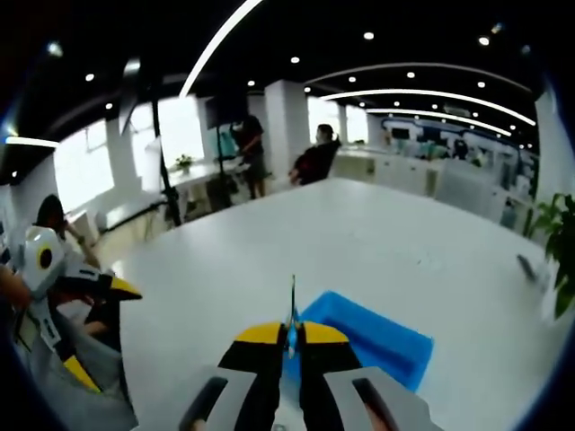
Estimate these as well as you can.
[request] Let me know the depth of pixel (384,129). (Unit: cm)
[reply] Roughly 472.9 cm from the viewpoint.
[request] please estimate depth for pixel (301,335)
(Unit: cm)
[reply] 8.4 cm, roughly.
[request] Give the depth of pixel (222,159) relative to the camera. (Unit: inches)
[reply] Roughly 64.4 in.
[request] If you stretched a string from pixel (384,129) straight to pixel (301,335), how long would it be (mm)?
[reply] Around 6257 mm.
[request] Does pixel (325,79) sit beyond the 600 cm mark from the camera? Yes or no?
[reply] no
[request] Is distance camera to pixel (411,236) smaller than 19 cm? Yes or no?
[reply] no
